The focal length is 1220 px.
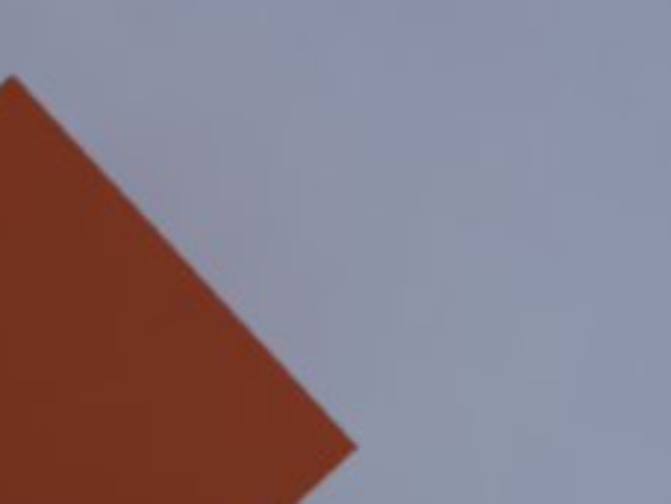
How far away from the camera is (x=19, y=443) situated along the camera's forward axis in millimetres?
146

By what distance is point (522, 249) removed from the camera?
0.715 ft

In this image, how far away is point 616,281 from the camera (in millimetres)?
220

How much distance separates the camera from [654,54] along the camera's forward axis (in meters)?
0.22

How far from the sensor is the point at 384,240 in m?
0.21

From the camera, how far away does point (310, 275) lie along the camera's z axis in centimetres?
21.3

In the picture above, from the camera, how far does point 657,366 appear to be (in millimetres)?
220
